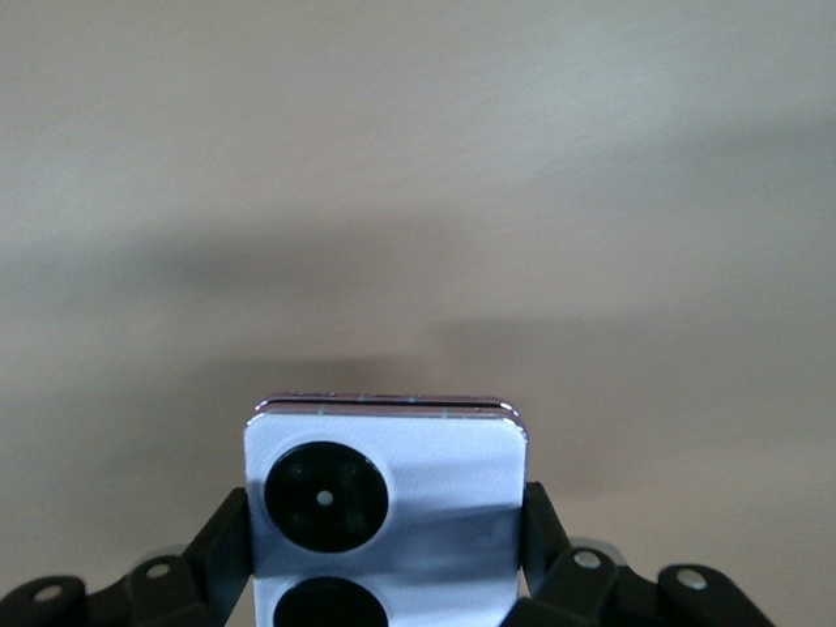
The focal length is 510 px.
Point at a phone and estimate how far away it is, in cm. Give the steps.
Pixel: (384, 499)
Endpoints: (250, 510), (520, 510)
Size in the image = 520 - 250 = 270 px
Physical size ≈ 7.2 cm
Distance from the camera = focal length × physical size / size in the image = 510 × 7.2 / 270 = 13.6 cm
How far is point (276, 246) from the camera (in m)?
0.212
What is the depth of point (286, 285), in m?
0.216
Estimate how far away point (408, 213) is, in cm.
21.0
